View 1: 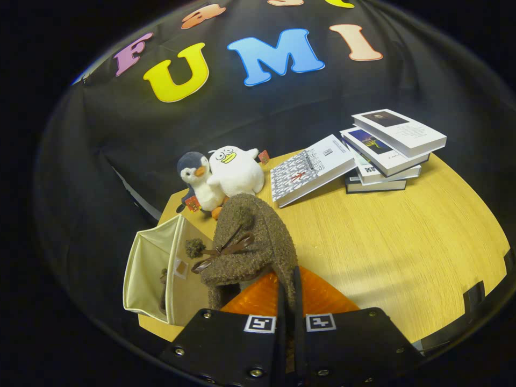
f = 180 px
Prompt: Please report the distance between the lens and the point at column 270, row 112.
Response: 69.1cm

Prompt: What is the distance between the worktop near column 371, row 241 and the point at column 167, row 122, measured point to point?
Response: 93.0cm

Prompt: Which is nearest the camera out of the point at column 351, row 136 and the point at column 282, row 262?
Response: the point at column 282, row 262

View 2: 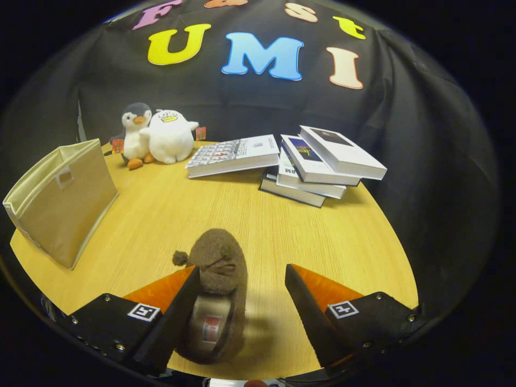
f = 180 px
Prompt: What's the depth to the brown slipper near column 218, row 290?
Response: 16.8cm

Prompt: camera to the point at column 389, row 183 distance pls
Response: 58.5cm

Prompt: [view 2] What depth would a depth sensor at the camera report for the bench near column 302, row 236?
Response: 31.7cm

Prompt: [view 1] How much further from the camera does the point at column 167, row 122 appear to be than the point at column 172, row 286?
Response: 47.6cm

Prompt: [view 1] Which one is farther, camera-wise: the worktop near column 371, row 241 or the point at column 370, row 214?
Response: the point at column 370, row 214

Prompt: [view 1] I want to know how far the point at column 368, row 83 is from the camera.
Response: 51.6cm

